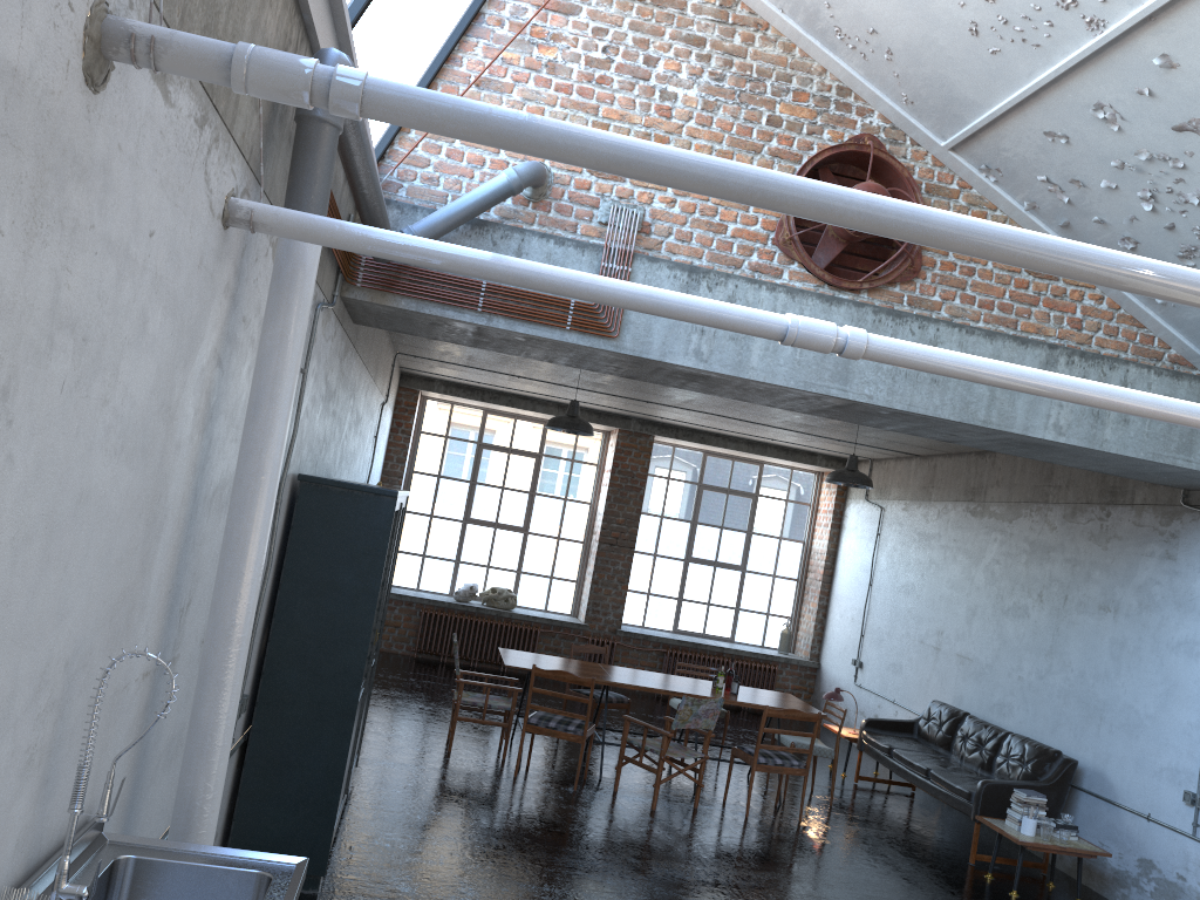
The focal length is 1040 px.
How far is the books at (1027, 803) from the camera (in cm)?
857.2
